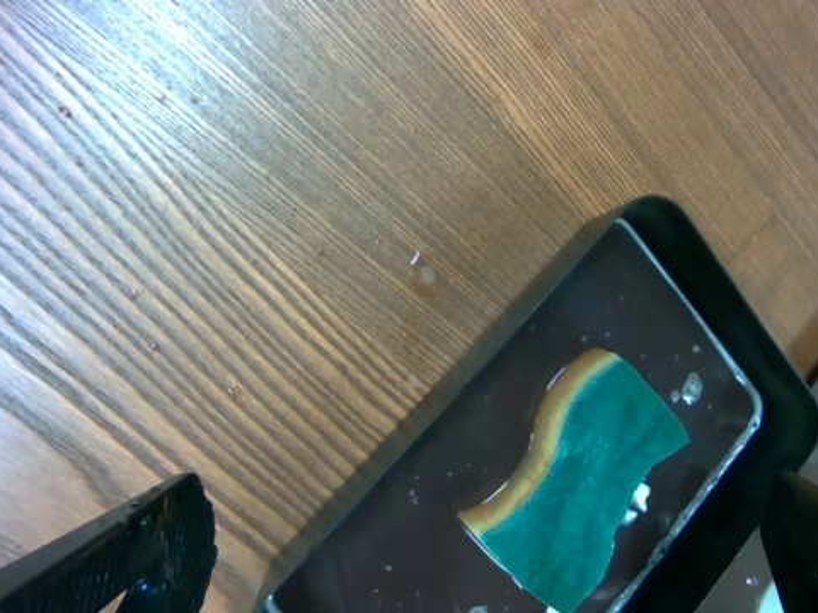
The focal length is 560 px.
Input: Please report the left/right offset of the small black tray at column 455, row 460 from the gripper. (Unit: centimeters) Use a full sentence.
Output: To line the gripper up with the small black tray at column 455, row 460, it needs to move 1.6 centimetres to the left.
Input: Please report the left/right offset of the teal sponge at column 588, row 458 from the gripper. (Unit: centimeters) Use a full sentence.
Output: To line the gripper up with the teal sponge at column 588, row 458, it needs to move 4.9 centimetres to the right.
Input: How far is it, along the gripper's heading, from the fingertips to the small black tray at column 455, row 460 (centimeters)? Use a full sentence.
Output: Along the gripper's pointing direction, the small black tray at column 455, row 460 lies ahead of the fingertips by 14.1 centimetres.
